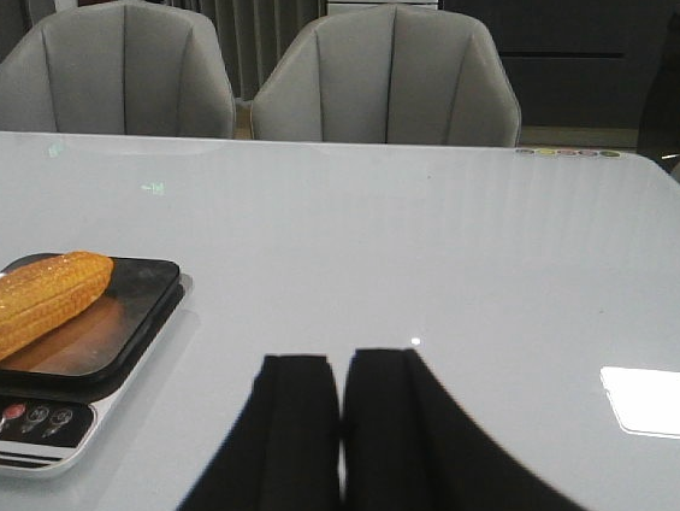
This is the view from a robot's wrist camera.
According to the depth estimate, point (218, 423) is 14.4 inches from the camera.
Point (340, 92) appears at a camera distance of 44.7 inches.
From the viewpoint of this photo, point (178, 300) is 17.3 inches away.
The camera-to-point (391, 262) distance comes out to 21.7 inches.
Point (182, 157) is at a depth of 32.1 inches.
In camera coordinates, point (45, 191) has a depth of 27.8 inches.
